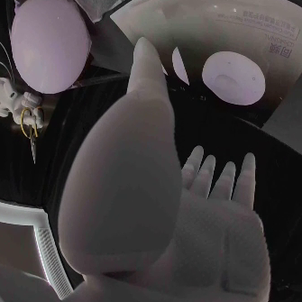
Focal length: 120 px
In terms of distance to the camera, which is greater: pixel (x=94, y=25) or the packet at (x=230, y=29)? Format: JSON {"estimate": "pixel (x=94, y=25)"}
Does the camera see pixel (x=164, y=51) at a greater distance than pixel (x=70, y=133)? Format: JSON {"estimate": false}
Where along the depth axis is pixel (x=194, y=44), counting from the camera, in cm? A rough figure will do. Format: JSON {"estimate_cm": 12}
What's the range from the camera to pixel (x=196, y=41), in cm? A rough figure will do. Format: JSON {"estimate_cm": 11}
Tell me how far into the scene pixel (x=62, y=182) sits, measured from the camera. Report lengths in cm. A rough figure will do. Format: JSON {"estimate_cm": 115}
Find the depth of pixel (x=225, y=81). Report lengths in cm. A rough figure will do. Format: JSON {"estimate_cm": 14}
